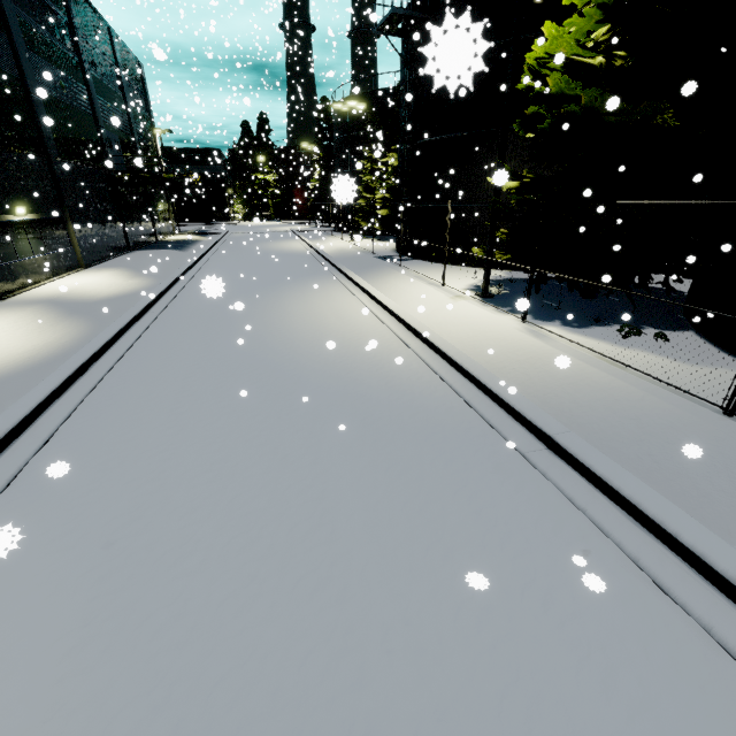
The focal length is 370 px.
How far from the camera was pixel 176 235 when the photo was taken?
39594 millimetres

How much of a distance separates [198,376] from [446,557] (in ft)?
19.5

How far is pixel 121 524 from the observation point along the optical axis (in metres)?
4.01

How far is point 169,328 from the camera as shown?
10.4m

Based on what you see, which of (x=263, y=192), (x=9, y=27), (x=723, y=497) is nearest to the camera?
(x=723, y=497)

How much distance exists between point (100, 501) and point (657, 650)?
18.5ft

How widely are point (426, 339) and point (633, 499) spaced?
5.51 metres

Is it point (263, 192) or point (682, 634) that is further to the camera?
point (263, 192)

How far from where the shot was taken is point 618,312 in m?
11.3

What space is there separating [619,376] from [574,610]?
5.37m

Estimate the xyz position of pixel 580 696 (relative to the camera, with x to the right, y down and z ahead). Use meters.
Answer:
(1.50, 2.32, 2.60)

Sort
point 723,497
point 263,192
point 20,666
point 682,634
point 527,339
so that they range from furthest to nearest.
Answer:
point 263,192, point 527,339, point 723,497, point 682,634, point 20,666

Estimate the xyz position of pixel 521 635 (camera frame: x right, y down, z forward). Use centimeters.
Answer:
(124, 216, 297)

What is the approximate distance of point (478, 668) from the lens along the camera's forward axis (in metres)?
2.76

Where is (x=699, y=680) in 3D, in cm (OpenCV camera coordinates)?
(242, 228, 269)

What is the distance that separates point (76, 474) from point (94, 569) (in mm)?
1788

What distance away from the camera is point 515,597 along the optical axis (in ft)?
10.7

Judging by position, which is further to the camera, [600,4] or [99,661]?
[600,4]

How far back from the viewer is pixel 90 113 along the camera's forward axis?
22.6 m

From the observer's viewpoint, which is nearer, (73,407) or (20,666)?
(20,666)

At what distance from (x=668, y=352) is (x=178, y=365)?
10858 millimetres

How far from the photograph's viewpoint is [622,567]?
3535mm

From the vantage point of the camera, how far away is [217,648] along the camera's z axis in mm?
2898
